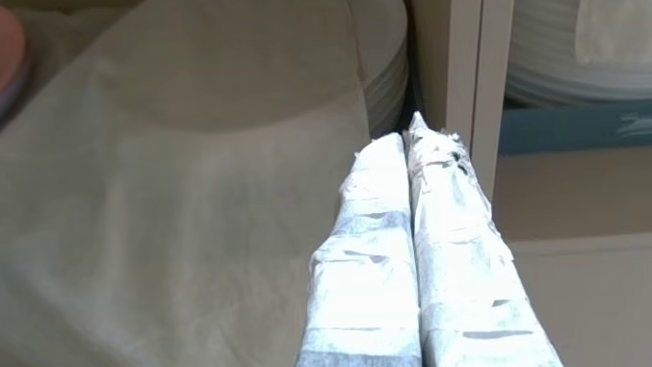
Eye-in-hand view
Locate a blue tray and estimate the distance from the camera (meters).
column 651, row 115, 0.423 meters
Give me the range from the camera to pixel column 275, row 241. I need it in meters. Just the number.
0.400
